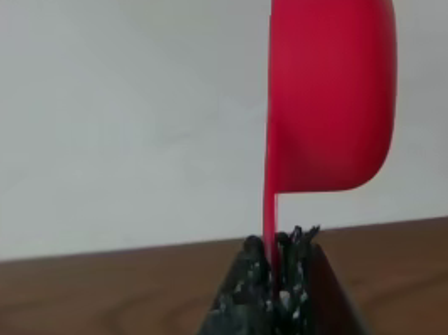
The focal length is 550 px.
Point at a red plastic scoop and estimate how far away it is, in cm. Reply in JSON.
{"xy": [332, 69], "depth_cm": 9.9}
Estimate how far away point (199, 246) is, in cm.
62.8
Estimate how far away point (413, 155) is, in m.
0.48
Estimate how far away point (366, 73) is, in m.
0.10
